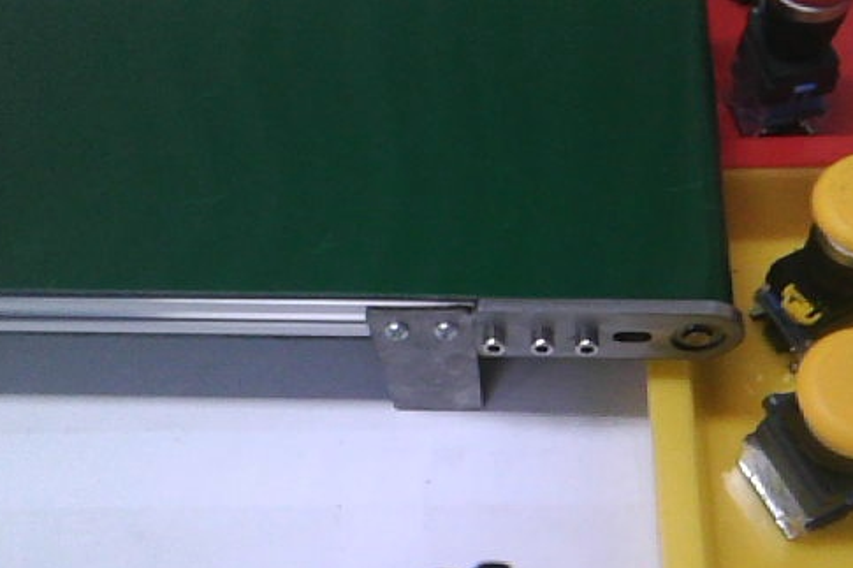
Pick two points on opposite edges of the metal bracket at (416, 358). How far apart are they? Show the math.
Physical size ≈ 3.3 cm
Edges: (381, 359), (478, 357)
Size in pixels = √((478 - 381)² + (359 - 357)²) = 97 px
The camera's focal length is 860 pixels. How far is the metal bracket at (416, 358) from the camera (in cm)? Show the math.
Distance = focal length × physical size / size in pixels = 860 × 3.3 / 97 = 29.3 cm
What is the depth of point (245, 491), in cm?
31.7
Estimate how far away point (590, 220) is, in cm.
27.5
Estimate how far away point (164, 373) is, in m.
0.340
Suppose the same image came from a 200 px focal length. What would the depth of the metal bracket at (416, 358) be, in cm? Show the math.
Distance = focal length × physical size / size in pixels = 200 × 3.3 / 97 = 6.8 cm
